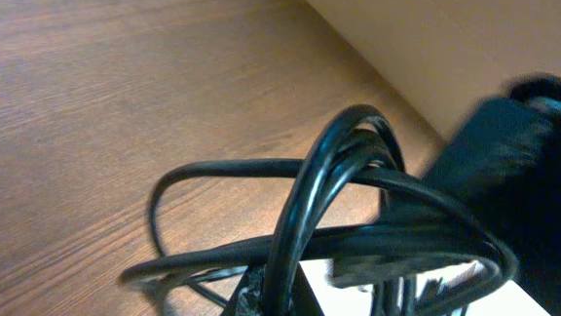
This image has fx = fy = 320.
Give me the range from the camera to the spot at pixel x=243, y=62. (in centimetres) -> About 57.6 cm
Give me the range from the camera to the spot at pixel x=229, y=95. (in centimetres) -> About 51.6 cm
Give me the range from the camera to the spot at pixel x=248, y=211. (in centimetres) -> About 41.8 cm
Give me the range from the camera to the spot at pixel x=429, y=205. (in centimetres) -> About 9.9 cm
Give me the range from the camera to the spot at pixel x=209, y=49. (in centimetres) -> About 55.6 cm
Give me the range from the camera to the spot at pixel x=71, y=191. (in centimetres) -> About 33.7 cm
